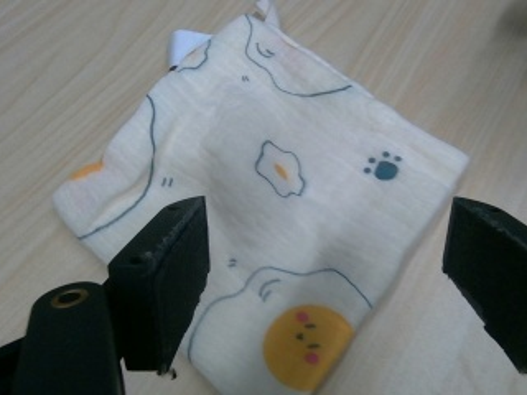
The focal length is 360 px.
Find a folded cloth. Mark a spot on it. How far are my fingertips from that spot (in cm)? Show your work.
Where the fingertips would meet: at (327, 221), depth ≈ 11.4 cm
Folded cloth: at (277, 221), depth ≈ 15.5 cm
Ahead = object depth - fingertip depth = 15.5 - 11.4 = 4.1 cm
Right of the fingertips ≈ -1.8 cm
Down from the fingertips ≈ 0.3 cm
Distance = √(ahead² + right² + down²) = √(4.1² + (-1.8)² + 0.3²) = 4.5 cm
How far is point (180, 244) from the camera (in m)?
0.080
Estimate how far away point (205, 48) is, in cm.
18.9
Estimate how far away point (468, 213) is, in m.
0.091
